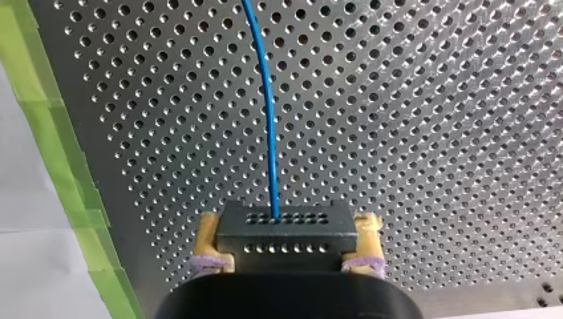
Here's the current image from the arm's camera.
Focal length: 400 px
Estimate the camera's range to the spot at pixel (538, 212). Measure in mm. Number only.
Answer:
448
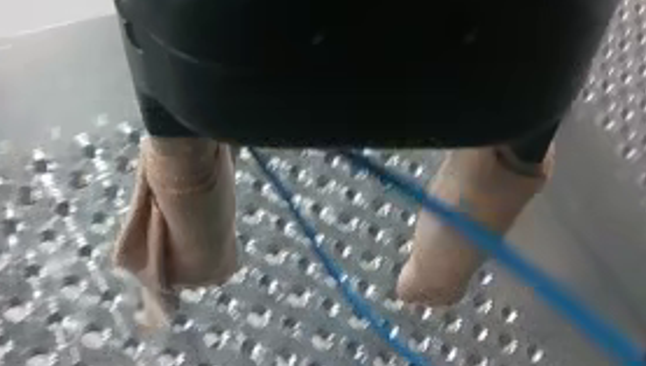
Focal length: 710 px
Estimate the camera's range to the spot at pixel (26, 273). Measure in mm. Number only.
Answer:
254
